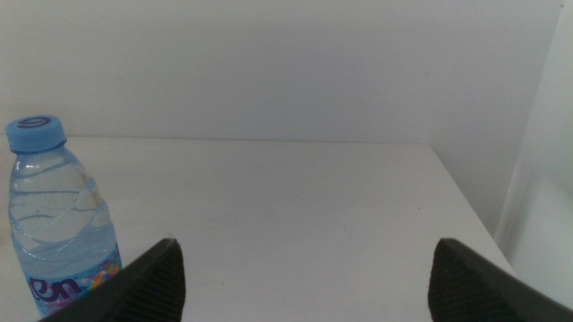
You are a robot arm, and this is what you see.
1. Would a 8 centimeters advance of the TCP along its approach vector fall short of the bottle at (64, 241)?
yes
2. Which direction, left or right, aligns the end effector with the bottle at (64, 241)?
left
